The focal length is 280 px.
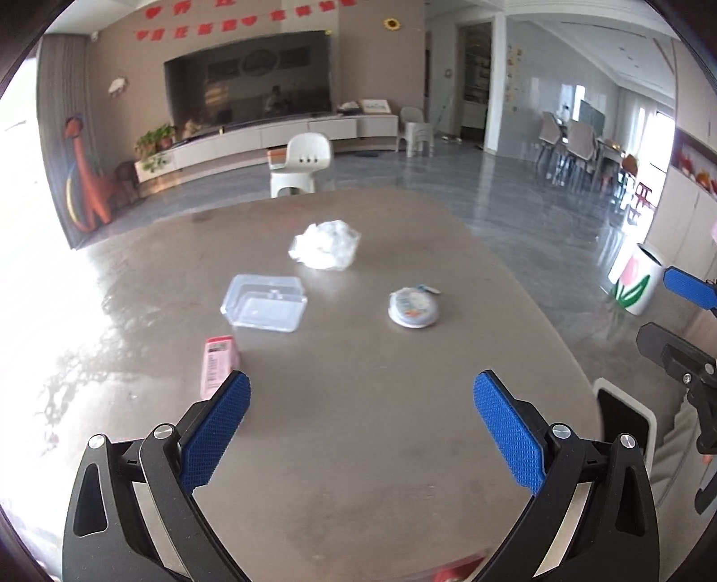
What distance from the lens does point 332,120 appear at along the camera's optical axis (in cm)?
214.5

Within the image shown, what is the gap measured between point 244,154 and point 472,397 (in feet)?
9.088

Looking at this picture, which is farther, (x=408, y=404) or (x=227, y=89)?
(x=227, y=89)

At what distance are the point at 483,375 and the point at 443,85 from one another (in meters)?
4.852

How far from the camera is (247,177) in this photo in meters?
2.132

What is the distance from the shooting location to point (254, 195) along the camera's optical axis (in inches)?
70.44

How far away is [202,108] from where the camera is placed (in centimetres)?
178.0

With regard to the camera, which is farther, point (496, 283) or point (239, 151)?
point (239, 151)

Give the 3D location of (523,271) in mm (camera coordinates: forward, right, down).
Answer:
(1062, 729, -128)

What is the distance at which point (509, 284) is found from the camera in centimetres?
35.0

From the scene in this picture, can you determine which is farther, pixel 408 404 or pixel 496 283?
pixel 496 283

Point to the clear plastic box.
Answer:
[265,302]

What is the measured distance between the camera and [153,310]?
31.0cm

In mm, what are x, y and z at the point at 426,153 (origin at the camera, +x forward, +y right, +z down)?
(2618, 732, -1584)

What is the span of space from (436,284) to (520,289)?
12.8 centimetres

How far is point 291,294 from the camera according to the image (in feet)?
1.036

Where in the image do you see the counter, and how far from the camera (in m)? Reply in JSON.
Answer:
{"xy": [359, 448], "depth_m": 0.196}

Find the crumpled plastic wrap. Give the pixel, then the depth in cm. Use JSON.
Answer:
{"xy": [325, 246], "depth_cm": 34.5}

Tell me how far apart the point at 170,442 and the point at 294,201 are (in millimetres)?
572

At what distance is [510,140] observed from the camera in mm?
2894

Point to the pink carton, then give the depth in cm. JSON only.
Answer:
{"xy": [218, 365], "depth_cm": 21.9}
